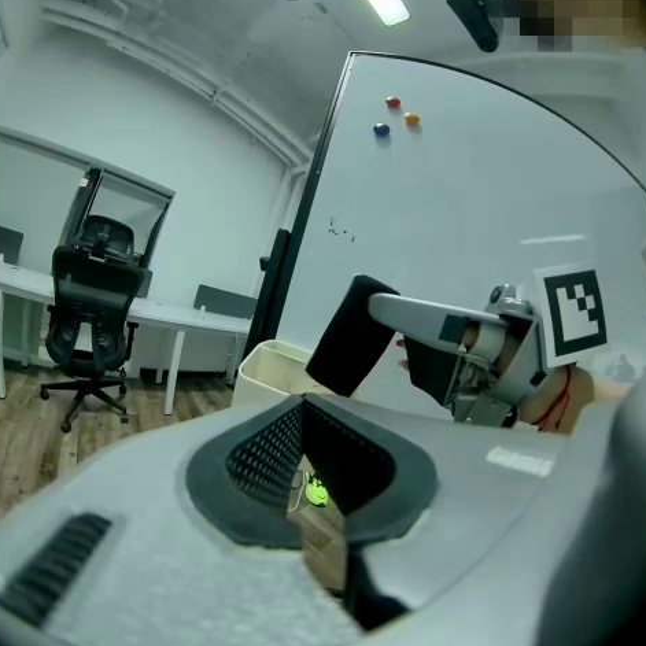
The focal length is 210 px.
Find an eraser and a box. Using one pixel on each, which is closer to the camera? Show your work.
Eraser: at (351, 339), depth ≈ 18.2 cm
Box: at (269, 365), depth ≈ 25.6 cm
Depths: 18.2 < 25.6
Closer: eraser
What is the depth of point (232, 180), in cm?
207.0
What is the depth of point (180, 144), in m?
1.614
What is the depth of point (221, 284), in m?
2.187
